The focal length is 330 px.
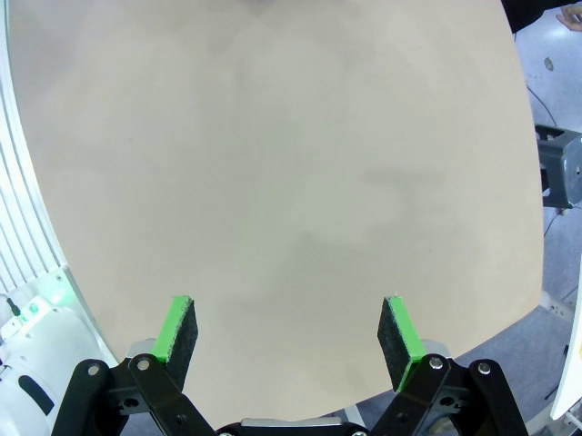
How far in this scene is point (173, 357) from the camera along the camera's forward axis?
0.098m

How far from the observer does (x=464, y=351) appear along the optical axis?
400 millimetres

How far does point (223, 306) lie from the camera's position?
32.9cm

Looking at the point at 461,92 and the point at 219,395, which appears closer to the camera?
the point at 461,92

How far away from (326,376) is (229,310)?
14.9 cm

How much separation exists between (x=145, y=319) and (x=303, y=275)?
176 mm

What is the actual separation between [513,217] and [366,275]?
0.221 m

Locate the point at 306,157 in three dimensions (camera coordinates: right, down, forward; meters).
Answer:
(0.014, -0.064, 0.307)

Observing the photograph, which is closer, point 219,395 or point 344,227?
point 344,227

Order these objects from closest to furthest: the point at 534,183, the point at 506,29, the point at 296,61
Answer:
the point at 296,61 < the point at 506,29 < the point at 534,183

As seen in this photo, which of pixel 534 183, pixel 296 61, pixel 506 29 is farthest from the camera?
pixel 534 183

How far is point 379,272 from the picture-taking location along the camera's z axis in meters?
0.347

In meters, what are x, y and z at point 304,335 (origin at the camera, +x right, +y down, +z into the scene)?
(0.014, 0.123, 0.351)

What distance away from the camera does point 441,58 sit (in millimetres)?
303

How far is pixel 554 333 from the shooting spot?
1626 mm

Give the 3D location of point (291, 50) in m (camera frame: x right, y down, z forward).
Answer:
(0.000, -0.165, 0.281)

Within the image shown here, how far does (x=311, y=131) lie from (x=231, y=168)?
0.083 metres

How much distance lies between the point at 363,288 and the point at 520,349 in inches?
76.98

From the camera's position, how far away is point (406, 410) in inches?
2.79

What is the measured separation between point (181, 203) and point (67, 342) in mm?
306

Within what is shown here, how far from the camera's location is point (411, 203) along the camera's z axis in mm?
334

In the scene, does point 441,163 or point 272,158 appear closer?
point 272,158

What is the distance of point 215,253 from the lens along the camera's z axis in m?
0.315
